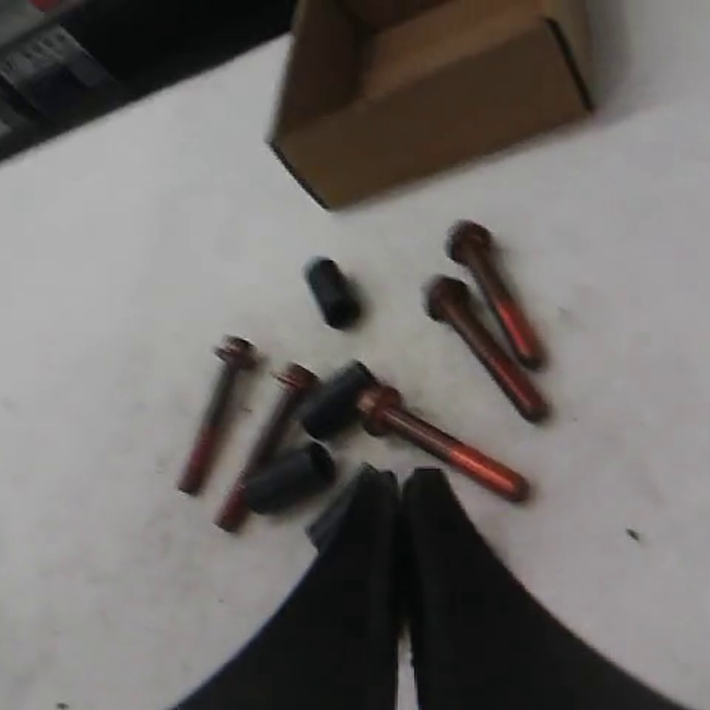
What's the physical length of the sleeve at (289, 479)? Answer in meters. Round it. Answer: I'd say 0.04m.
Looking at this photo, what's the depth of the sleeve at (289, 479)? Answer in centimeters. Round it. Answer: It's 28cm away.
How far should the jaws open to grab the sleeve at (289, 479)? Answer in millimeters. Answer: Roughly 20mm.
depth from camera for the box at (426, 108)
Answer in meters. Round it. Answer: The depth is 0.33m.
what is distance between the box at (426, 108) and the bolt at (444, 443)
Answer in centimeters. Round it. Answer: Somewhere around 16cm.
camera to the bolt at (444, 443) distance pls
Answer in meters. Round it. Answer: The camera is 0.26m from the bolt at (444, 443).
